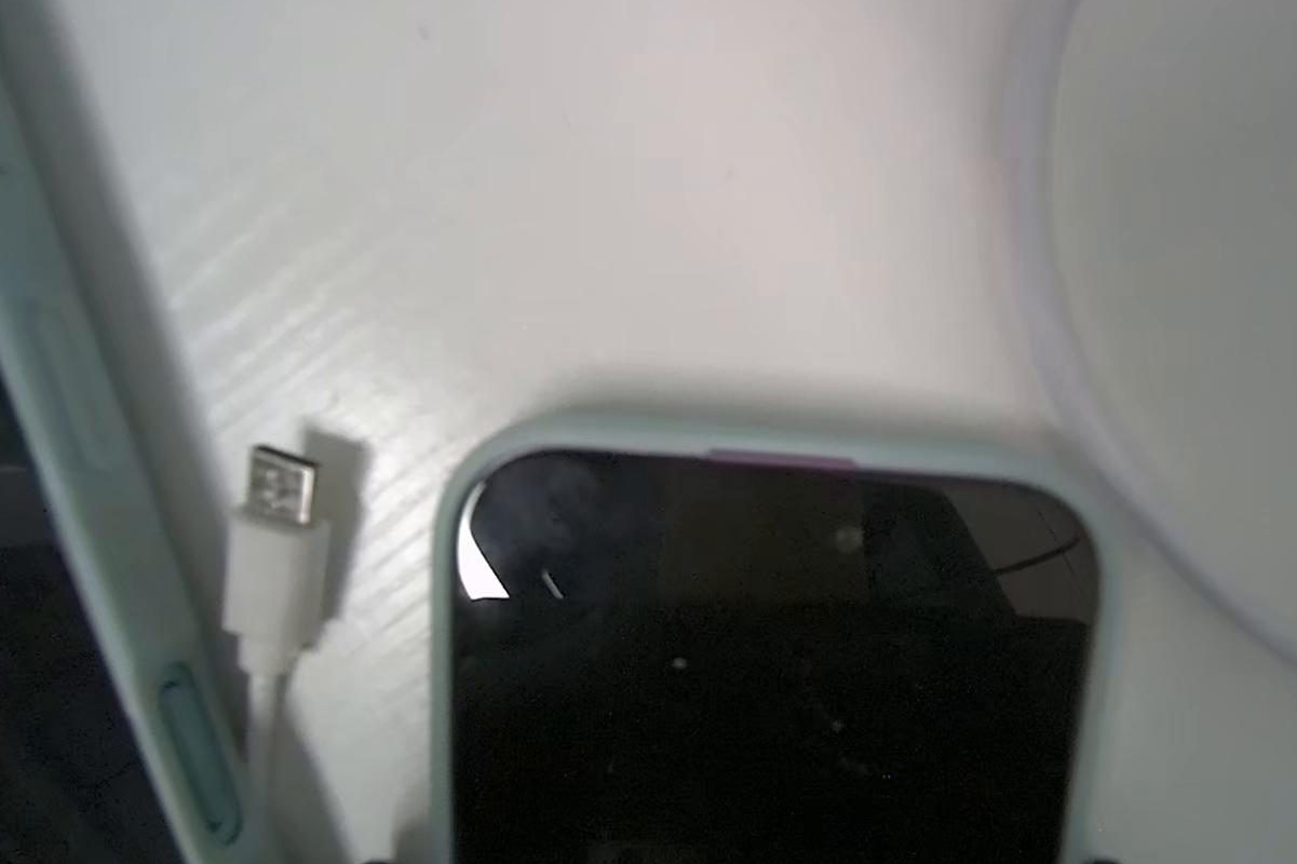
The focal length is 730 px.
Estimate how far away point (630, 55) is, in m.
0.079
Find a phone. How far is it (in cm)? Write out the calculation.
Position in the image: (769, 663)
Opposite edges: (436, 780), (1076, 788)
Size in pixels = sqrt((1076 - 436)**2 + (788 - 780)**2) = 640 px
Physical size ~ 7.5 cm
Depth = focal length * physical size / size in pixels = 730 * 7.5 / 640 = 8.6 cm
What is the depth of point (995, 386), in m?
0.086
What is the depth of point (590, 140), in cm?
8.1
